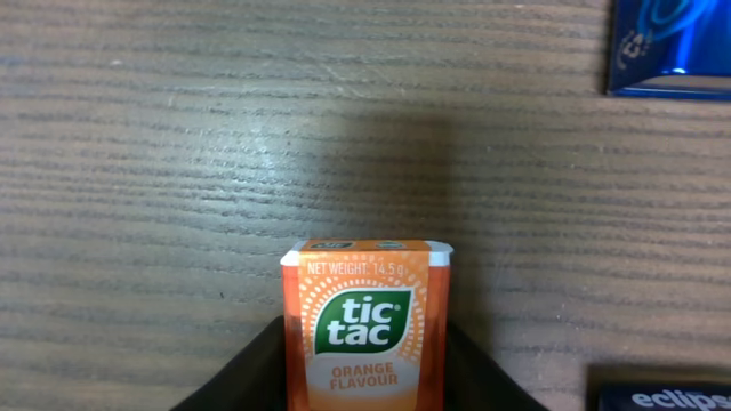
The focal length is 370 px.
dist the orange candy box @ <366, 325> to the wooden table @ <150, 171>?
~6.6 centimeters
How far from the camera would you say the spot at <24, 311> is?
~9.5 centimeters
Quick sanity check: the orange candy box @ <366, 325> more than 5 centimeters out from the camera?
yes
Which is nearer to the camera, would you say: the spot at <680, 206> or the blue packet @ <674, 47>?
the blue packet @ <674, 47>
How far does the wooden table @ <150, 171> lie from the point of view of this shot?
~9.3 centimeters
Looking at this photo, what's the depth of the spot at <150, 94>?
~9.2 centimeters
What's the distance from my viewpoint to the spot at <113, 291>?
~9.5 centimeters
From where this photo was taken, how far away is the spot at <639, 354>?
~9.8 centimeters
